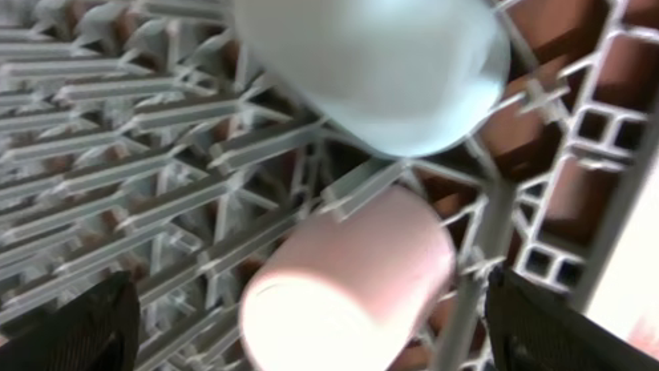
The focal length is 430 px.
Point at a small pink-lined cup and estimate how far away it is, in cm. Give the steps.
Pixel: (342, 294)
Opposite edges: (287, 240), (405, 344)
Span in pixels = √((405 - 287)² + (344 - 240)²) = 157 px
Real span ≈ 5.8 cm
Depth = focal length · real span / span in pixels = 430 · 5.8 / 157 = 15.9 cm
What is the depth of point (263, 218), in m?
0.26
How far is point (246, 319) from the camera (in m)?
0.16
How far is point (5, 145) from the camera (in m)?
0.37
